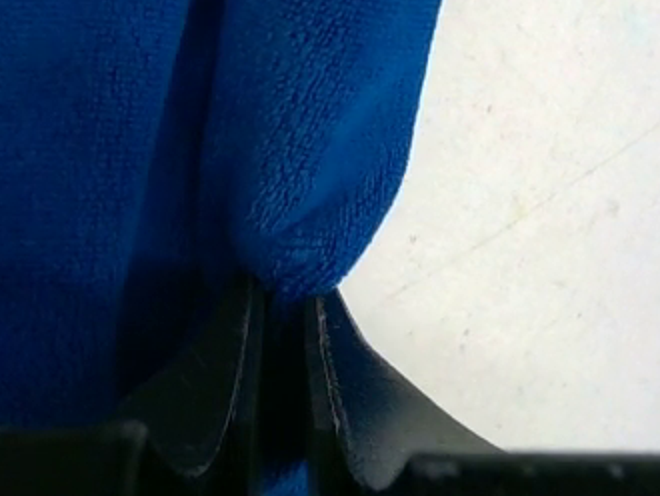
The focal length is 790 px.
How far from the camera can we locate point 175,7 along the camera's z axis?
0.128 m

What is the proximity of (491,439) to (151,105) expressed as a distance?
190mm

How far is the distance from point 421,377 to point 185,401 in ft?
0.513

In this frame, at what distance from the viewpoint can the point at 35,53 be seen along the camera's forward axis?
117mm

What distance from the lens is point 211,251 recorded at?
0.465 ft

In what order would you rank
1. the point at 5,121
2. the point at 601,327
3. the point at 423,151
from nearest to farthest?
the point at 5,121
the point at 423,151
the point at 601,327

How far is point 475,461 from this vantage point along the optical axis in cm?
3.4

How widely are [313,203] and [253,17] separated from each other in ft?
0.106

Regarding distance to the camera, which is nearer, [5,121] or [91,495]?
[91,495]

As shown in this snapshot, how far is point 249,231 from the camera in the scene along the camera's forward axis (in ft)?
0.427

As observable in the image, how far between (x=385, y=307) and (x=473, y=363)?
52mm

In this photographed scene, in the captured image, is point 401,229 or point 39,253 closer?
point 39,253

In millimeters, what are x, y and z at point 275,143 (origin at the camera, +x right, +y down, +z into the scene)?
(-9, -17, 128)

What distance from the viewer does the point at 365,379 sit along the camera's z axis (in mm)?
95

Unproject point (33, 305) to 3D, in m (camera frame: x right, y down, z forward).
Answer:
(-0.049, 0.009, 0.128)

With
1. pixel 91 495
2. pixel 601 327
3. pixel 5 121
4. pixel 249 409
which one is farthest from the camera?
pixel 601 327

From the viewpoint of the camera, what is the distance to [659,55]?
0.276 meters

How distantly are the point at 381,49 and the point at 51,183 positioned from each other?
0.193 ft

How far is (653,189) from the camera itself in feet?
0.988

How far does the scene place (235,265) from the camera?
0.458 ft

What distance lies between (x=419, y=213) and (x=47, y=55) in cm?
11.9

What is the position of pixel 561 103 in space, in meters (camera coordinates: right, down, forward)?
(0.071, -0.045, 0.243)

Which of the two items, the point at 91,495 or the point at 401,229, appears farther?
the point at 401,229
